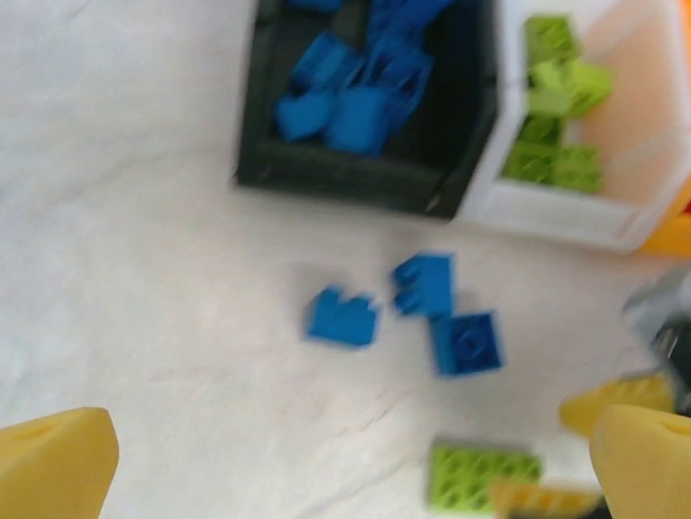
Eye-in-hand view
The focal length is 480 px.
true distance the black bin at <356, 184> to the green plate at <480, 475>:
16.5 cm
the green plate at <480, 475> range from camera:
25.0 cm
nearest to cam (pixel <134, 224>|pixel <531, 298>):
pixel <134, 224>
pixel <24, 171>–pixel <232, 440> distance:
17.2 cm
the black bin at <356, 184> camera distance:
24.3 cm
distance from camera to pixel <380, 169>:
24.0 cm
